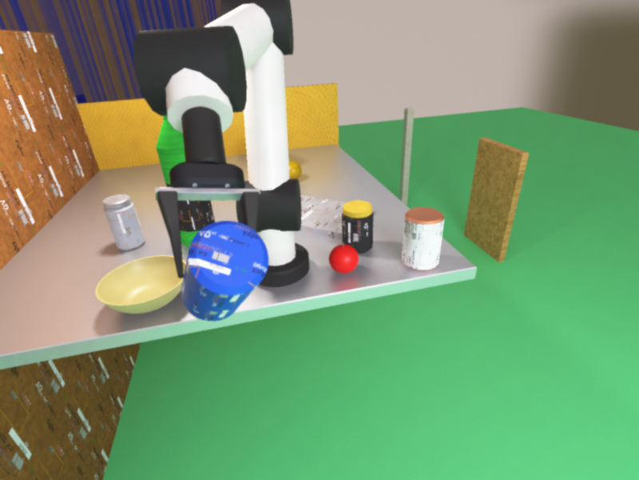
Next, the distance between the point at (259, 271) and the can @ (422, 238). Around 44.8 centimeters, point to point.
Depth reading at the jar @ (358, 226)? It's 75.4 centimeters away.
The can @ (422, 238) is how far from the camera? 68.5 centimeters from the camera.
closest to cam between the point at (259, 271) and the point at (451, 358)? Looks like the point at (259, 271).
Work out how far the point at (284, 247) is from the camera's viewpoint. About 69.2 centimeters.
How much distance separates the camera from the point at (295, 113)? It's about 152.7 centimeters away.
